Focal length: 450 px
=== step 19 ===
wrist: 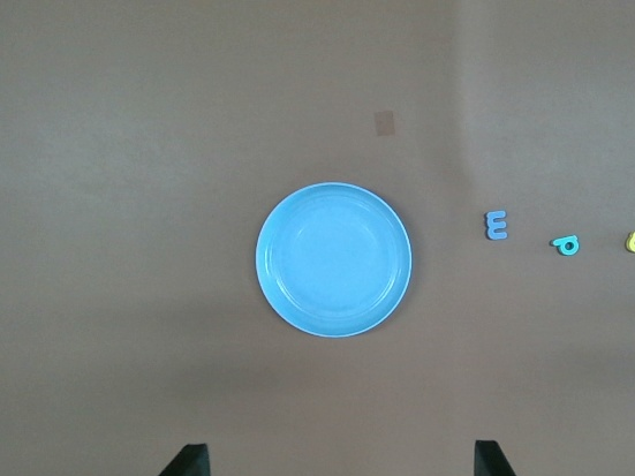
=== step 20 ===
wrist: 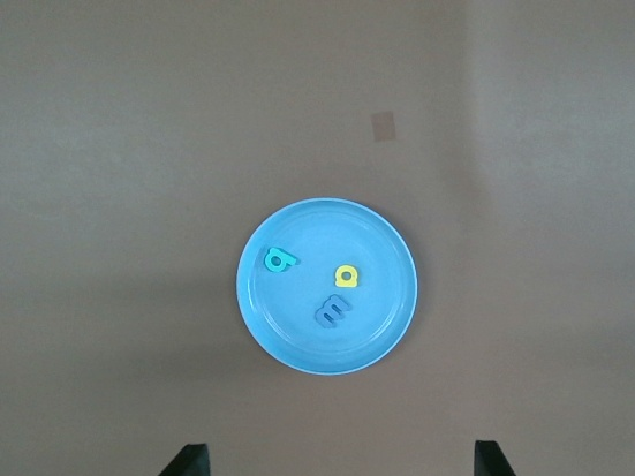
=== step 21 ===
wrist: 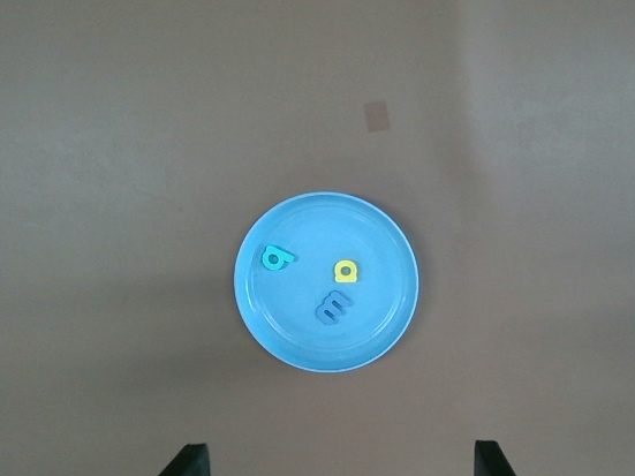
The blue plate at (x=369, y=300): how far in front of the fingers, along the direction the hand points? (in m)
0.341 m
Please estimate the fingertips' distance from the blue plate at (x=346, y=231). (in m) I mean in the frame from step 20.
0.355 m
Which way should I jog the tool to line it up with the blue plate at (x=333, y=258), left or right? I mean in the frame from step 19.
Left
